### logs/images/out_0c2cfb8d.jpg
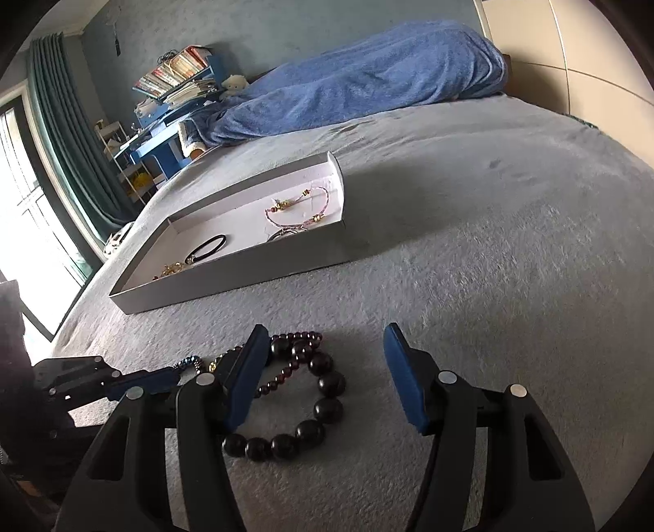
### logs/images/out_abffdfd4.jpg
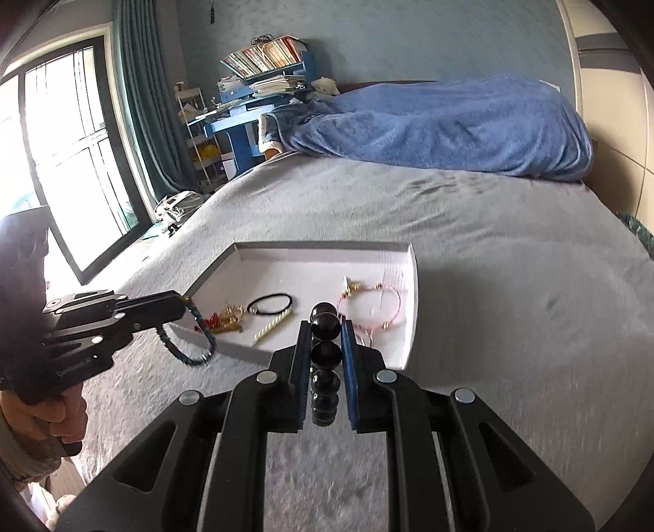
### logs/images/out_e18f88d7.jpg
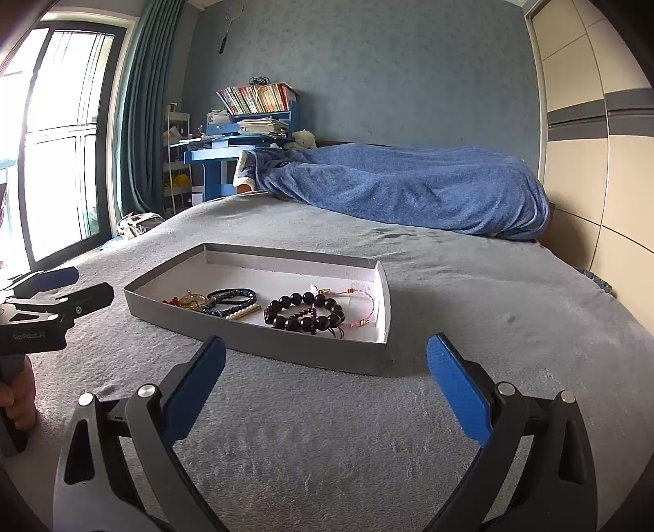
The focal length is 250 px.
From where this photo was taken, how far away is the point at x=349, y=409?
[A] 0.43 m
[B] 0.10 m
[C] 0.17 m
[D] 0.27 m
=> C
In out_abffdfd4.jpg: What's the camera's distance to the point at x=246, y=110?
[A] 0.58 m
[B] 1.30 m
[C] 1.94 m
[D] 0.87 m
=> B
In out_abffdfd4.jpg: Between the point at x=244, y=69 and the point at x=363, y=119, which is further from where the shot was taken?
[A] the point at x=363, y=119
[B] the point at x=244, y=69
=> B
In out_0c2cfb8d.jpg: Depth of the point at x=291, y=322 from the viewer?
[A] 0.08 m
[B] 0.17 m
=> B
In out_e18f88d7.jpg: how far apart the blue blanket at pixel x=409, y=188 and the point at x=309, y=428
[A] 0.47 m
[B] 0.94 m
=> B
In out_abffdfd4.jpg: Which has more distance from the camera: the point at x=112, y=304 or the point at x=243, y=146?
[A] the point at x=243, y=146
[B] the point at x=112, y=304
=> A
